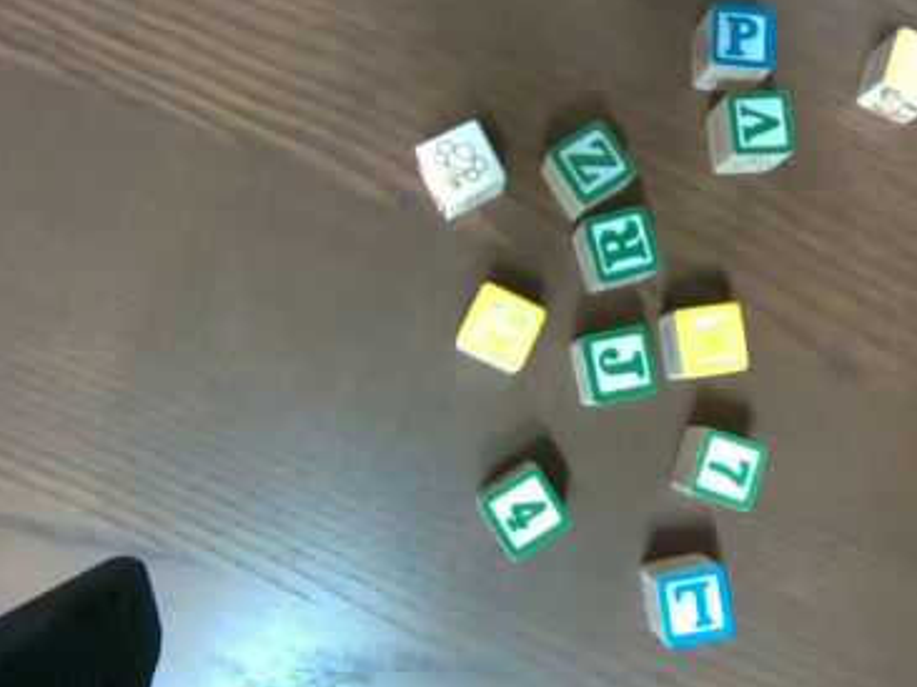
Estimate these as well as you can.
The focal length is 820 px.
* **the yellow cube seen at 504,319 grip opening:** 3.0 cm
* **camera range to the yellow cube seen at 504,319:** 35.1 cm
